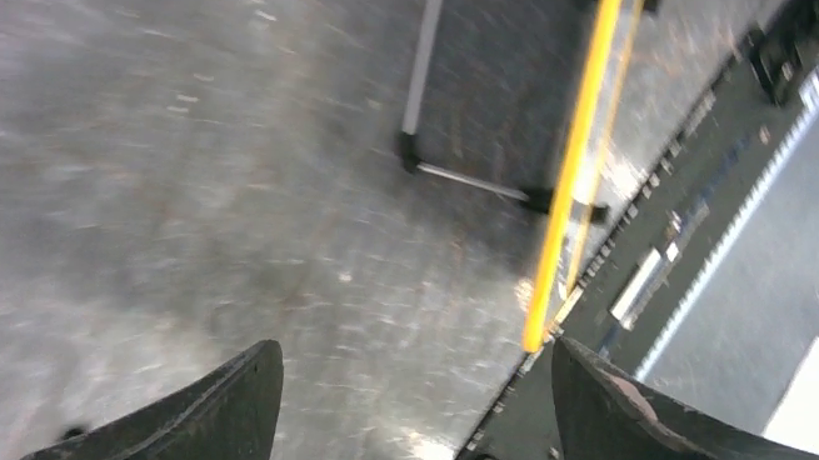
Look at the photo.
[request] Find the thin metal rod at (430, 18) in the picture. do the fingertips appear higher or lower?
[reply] In the picture, the fingertips appear lower than the thin metal rod at (430, 18).
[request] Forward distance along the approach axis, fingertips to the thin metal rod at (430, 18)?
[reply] Moving straight along its axis, the tool tip reaches the level of the thin metal rod at (430, 18) after 0.252 m.
